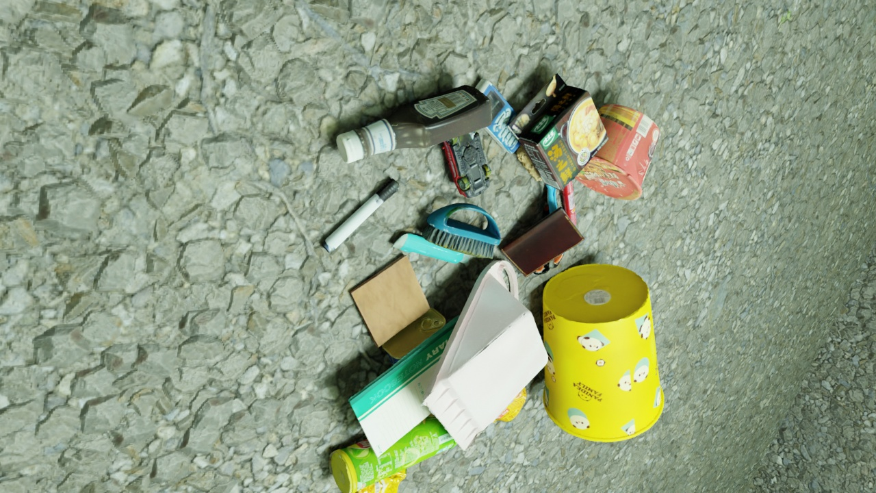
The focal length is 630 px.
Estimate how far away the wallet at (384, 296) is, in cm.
92.3
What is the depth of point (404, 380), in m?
0.952
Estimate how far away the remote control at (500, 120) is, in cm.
89.9
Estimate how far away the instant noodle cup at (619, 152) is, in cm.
101.9
